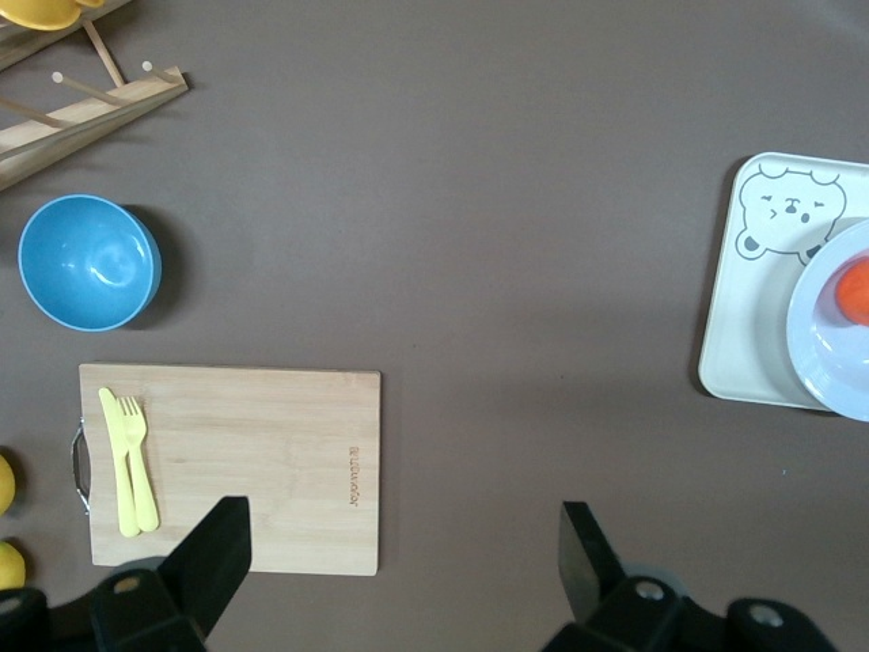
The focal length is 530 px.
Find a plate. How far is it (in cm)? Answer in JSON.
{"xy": [831, 356], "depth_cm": 58.1}
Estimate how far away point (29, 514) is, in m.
0.608
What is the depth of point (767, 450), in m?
0.598
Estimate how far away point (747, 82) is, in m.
0.547
